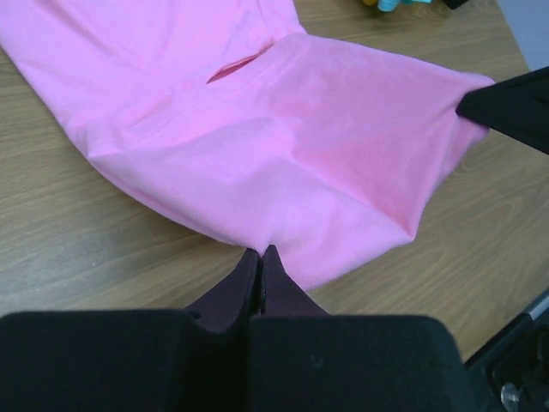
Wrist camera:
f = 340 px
Point [304, 258] sits 15.8 cm from the camera.
From the viewpoint of this photo, point [83, 167] is 25.1 cm away.
Of point [190, 238] and point [351, 39], the one sitting further away is point [351, 39].
